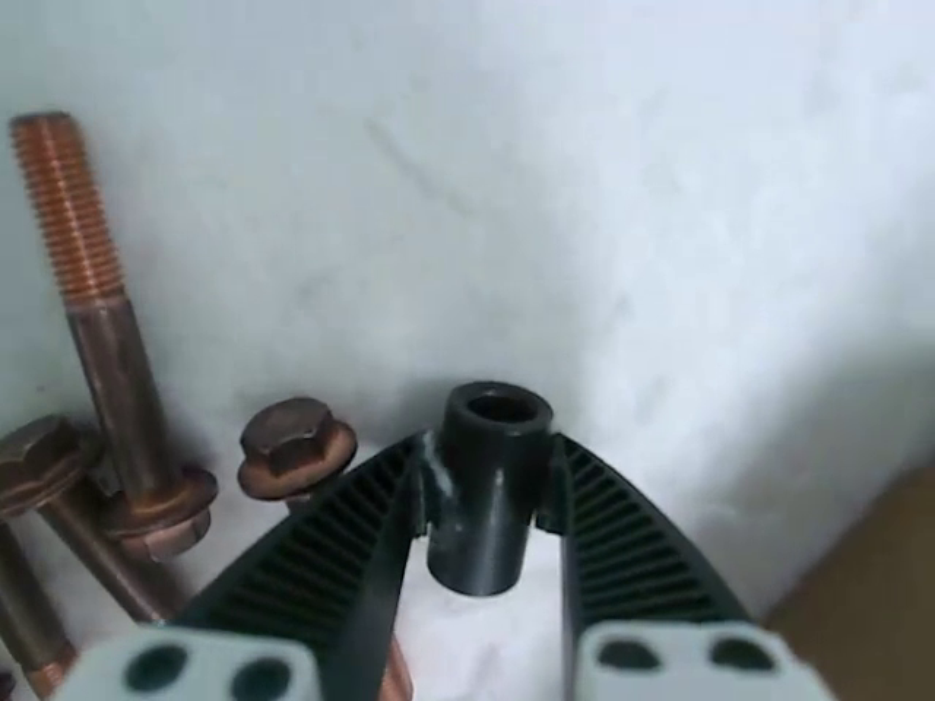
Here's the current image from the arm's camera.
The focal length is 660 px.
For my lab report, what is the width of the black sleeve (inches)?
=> 0.8 inches
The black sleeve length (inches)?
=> 1.4 inches
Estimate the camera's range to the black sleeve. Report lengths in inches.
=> 4.1 inches
